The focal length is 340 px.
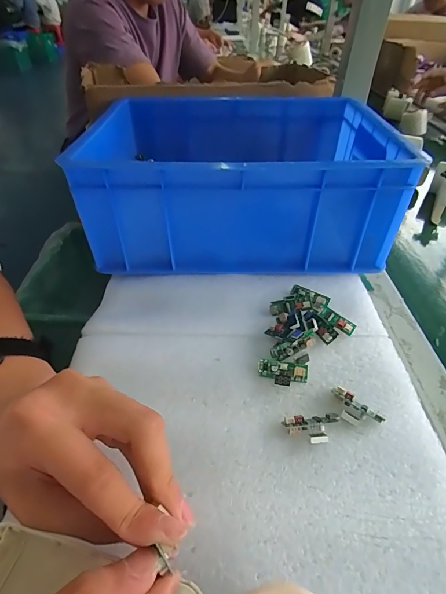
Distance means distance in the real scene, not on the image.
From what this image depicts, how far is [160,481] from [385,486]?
144mm

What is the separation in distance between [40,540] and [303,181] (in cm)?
31.3

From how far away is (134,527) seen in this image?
0.14m

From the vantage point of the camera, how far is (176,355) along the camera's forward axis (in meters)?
0.29

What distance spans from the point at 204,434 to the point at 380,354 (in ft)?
0.53

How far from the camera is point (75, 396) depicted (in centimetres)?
16.6

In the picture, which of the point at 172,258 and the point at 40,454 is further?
the point at 172,258

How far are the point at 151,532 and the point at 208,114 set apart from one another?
1.661ft

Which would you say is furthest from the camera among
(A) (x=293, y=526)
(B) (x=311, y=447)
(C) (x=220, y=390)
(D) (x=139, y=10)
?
(D) (x=139, y=10)

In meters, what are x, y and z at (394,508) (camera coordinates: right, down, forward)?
(0.102, 0.126, 0.203)

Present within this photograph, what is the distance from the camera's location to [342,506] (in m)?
0.20

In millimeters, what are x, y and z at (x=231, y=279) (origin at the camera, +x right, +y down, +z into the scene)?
(10, -19, 373)

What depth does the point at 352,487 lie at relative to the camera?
0.21 meters

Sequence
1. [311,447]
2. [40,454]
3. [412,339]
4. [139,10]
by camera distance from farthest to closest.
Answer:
[139,10], [412,339], [311,447], [40,454]

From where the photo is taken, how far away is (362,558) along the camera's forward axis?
0.18m

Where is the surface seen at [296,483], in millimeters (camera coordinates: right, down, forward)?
(46, 115, 212)

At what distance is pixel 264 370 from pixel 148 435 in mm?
132

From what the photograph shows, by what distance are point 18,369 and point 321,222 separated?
297 mm

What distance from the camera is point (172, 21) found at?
1.03 meters

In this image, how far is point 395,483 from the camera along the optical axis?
21.3 centimetres

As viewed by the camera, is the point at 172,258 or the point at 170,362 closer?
the point at 170,362

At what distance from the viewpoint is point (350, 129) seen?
18.47 inches

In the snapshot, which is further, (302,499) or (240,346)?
(240,346)
